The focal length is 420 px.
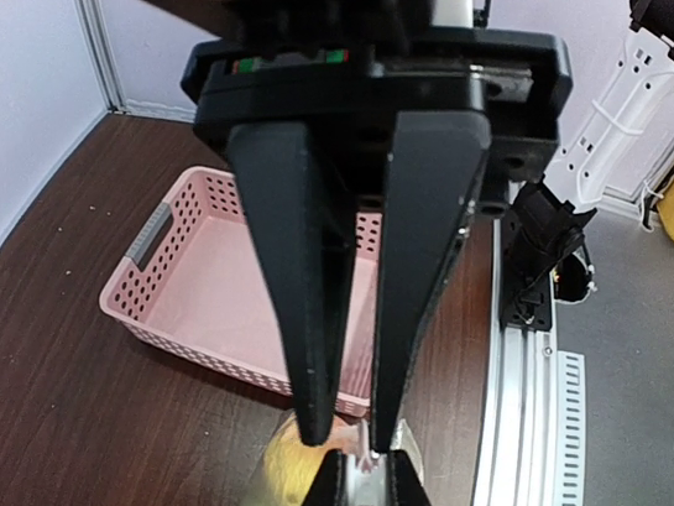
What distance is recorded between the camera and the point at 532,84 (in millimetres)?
86

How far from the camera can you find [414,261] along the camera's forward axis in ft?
0.272

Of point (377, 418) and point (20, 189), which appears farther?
point (20, 189)

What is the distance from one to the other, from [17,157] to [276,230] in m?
0.680

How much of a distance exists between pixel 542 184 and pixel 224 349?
38.4 centimetres

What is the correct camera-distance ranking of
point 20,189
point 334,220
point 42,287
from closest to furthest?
point 334,220
point 42,287
point 20,189

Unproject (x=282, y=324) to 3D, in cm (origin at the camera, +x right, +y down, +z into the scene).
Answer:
(-1.2, 1.6, 9.1)

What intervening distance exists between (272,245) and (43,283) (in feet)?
1.770

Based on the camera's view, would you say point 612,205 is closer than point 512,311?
No

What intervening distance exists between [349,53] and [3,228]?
2.257 ft

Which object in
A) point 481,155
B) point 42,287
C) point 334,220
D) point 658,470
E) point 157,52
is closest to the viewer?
point 481,155

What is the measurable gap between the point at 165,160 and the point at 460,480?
0.595 meters

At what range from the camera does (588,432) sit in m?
0.382

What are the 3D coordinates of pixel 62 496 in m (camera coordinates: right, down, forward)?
(-0.292, 0.253, 0.321)

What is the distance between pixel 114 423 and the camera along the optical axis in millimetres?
375

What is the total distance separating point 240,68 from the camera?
96 mm

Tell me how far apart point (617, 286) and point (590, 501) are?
30.7cm

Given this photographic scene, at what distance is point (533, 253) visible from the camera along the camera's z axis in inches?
17.82

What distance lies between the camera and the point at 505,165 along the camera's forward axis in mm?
111

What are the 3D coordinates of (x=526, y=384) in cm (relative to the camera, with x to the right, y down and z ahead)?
(21.2, 14.9, 42.0)

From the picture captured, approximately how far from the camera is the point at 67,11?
1.729 ft

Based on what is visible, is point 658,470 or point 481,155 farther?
point 658,470

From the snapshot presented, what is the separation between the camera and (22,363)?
0.401 m
